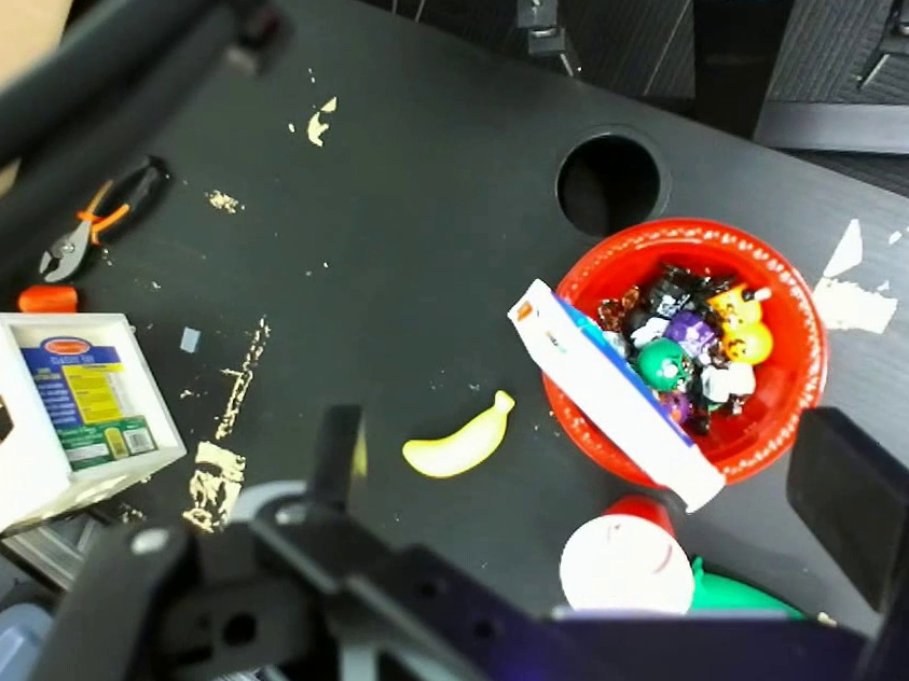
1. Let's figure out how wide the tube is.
4.1 cm
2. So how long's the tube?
around 17.3 cm
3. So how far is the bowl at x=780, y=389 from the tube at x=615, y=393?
The distance is about 10.7 cm.
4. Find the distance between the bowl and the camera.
It's roughly 50.5 cm from the lens.
